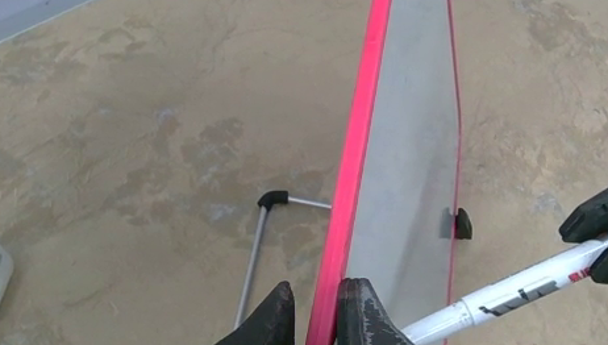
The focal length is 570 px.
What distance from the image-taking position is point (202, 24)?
0.55 m

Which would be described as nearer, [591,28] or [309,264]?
[309,264]

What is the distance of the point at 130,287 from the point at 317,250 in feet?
0.46

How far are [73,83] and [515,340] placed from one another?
41.9cm

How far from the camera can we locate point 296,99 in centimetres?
51.7

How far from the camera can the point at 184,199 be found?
0.45m

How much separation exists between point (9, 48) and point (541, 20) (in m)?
0.53

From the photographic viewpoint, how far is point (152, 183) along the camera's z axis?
0.46m

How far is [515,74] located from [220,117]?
30.3 centimetres

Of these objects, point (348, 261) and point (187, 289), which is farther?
point (187, 289)

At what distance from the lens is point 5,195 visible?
43.6 centimetres

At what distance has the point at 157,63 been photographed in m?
0.52

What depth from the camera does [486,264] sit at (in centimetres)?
45.6

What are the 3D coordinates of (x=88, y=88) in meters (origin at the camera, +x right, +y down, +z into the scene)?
(-0.179, -0.069, 0.493)

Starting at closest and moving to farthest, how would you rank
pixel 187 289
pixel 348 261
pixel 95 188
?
pixel 348 261
pixel 187 289
pixel 95 188

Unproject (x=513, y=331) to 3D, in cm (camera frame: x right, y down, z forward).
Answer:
(16.6, 12.6, 42.9)

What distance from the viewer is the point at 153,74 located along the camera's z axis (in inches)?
20.06

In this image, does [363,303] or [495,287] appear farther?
[495,287]

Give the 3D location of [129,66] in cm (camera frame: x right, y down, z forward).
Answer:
(-15.0, -9.2, 51.0)

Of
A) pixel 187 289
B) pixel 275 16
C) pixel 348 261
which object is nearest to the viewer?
pixel 348 261

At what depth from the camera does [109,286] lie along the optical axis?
411 millimetres

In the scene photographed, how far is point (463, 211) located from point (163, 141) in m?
0.26

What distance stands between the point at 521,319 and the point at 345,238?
34.5 centimetres
